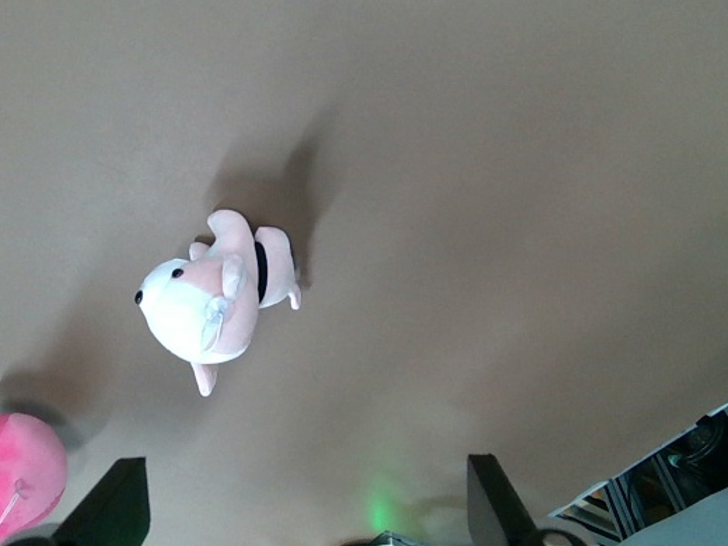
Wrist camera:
Length of the straight line joining point (241, 107) and point (168, 90) (inches)? Round it.
Answer:
3 inches
Is point (244, 32) farther from the camera than point (73, 497), or is it the other way around?
Answer:
point (73, 497)
How big is the depth gap between point (328, 280) and point (168, 90) (inches)? Round it.
Answer:
5 inches
Compute the depth of point (241, 107) in camera coordinates. Report lengths in inches. Round it.
Answer:
21 inches
Find the distance between point (412, 125) and the camera. Report lengths in inches. Round it.
Answer:
21 inches
Under 8.7 inches from the camera, point (326, 123)?
Answer:
no
How far does point (326, 123) sit from point (412, 125) (inches)? Round it.
Answer:
3 inches
